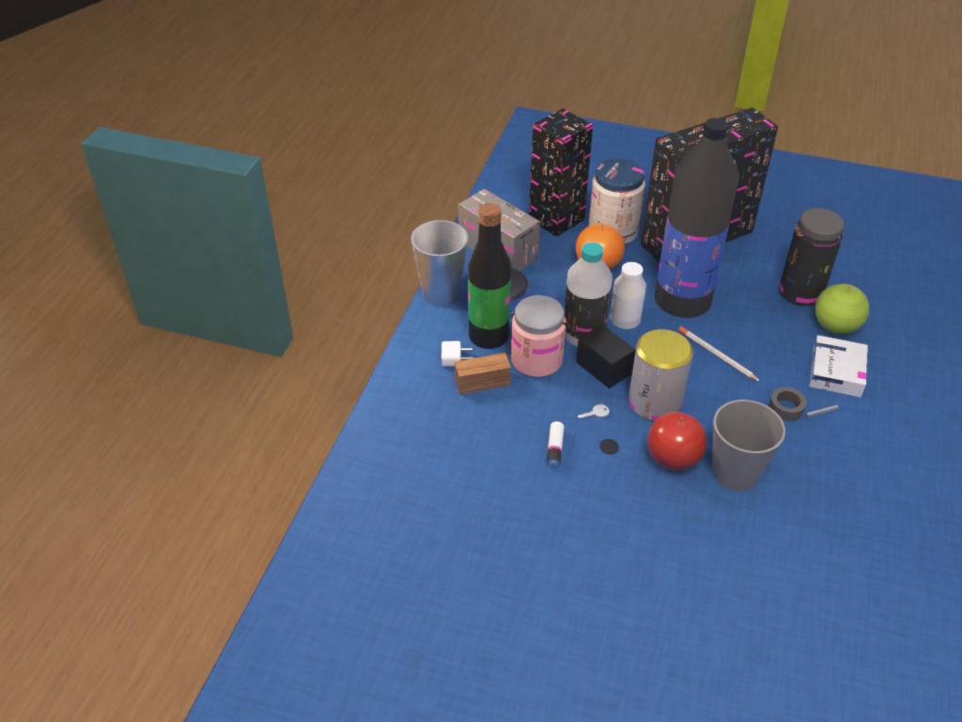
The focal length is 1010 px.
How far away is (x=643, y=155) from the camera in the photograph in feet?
6.02

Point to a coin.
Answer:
(609, 447)

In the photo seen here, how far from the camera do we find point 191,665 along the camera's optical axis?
6.829 ft

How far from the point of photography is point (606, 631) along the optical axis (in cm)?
115.9

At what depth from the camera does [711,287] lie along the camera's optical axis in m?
1.50

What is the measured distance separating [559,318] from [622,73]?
2618 millimetres

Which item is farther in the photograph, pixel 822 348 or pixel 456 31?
pixel 456 31

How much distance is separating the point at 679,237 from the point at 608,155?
0.45 metres

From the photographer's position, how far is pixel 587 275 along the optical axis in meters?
1.40

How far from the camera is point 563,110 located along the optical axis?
1595 mm

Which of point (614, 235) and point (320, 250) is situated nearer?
point (614, 235)

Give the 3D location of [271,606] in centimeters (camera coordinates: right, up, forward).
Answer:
(-24.5, -28.8, 118.1)

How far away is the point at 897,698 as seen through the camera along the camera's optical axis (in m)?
1.10

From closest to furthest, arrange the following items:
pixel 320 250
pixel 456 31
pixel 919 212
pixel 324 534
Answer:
pixel 324 534, pixel 919 212, pixel 320 250, pixel 456 31

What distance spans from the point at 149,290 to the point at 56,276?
1.476ft

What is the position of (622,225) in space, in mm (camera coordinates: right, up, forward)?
(227, 218, 1616)

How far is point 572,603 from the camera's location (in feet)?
3.89

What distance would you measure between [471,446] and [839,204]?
2.720ft

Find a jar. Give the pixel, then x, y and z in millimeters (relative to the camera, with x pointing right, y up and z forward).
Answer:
[811, 256], at (484, 153, 1475)
